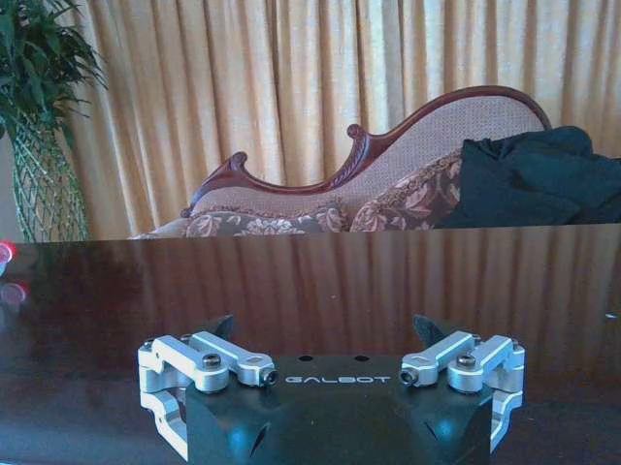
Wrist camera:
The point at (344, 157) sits 88.4 in from the camera.
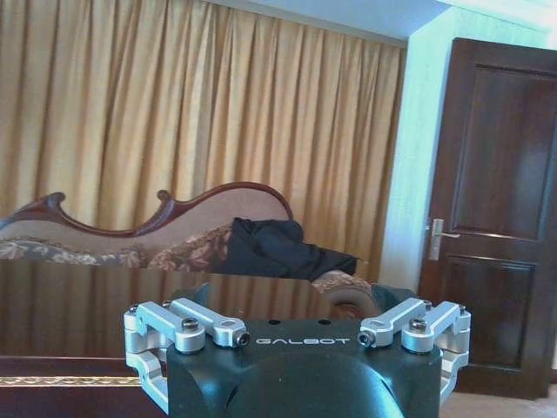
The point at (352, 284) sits 51.8 in from the camera.
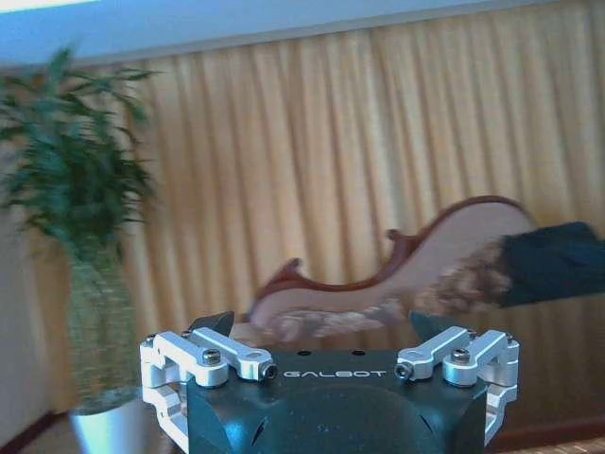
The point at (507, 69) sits 103.1 in from the camera.
